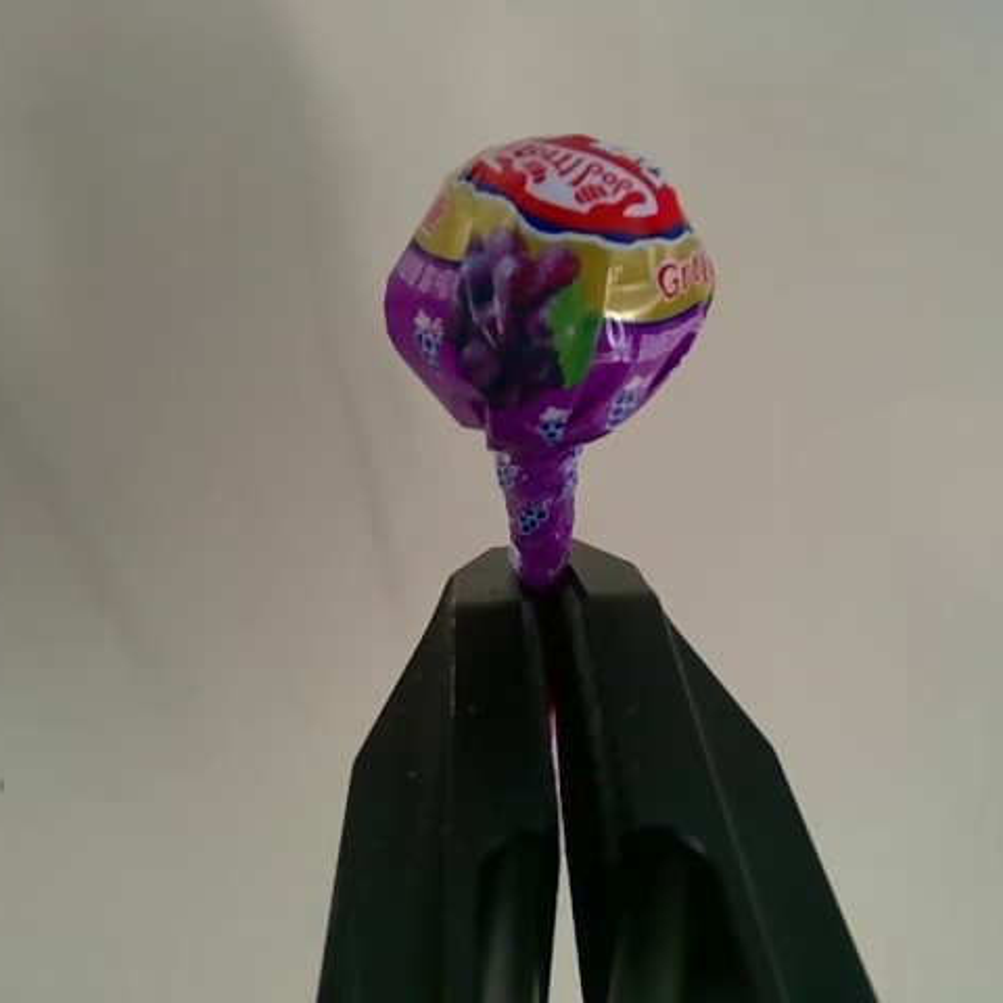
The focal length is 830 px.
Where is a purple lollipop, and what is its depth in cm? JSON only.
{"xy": [548, 283], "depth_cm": 6.9}
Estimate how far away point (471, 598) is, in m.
0.081
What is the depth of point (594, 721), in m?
0.066
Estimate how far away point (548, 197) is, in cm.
7.1
